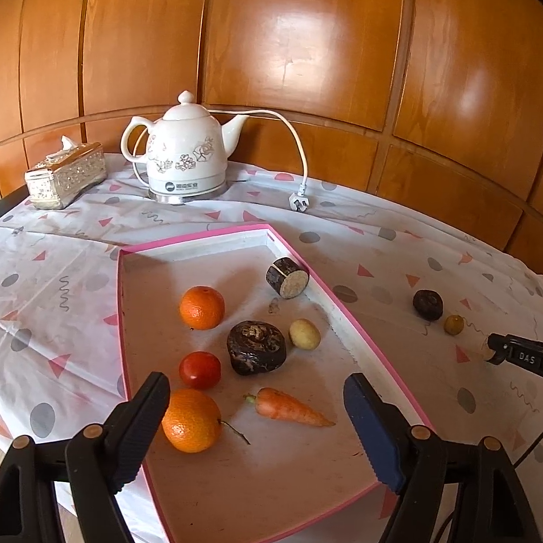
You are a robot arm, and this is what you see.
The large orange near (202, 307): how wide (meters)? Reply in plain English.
The large orange near (202, 307): about 0.04 m.
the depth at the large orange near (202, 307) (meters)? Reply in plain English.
The camera is 0.22 m from the large orange near (202, 307).
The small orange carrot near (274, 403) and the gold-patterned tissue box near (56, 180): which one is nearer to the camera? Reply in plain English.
the small orange carrot
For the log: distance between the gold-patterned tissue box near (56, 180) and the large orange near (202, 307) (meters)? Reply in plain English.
0.45 m or so.
